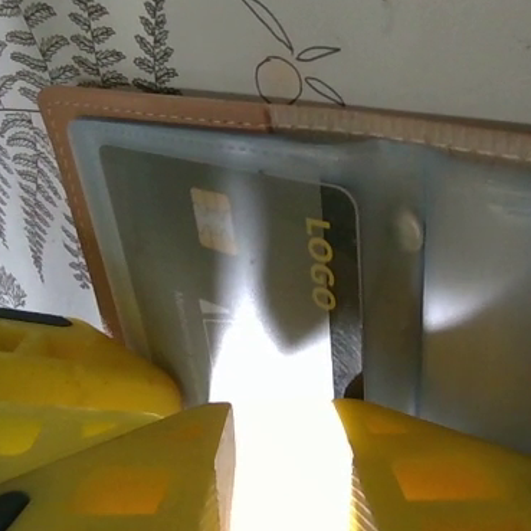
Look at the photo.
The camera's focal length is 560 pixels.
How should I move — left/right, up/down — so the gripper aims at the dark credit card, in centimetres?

left by 1.0 cm / up by 2.6 cm

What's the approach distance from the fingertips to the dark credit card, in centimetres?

roughly 1.7 cm

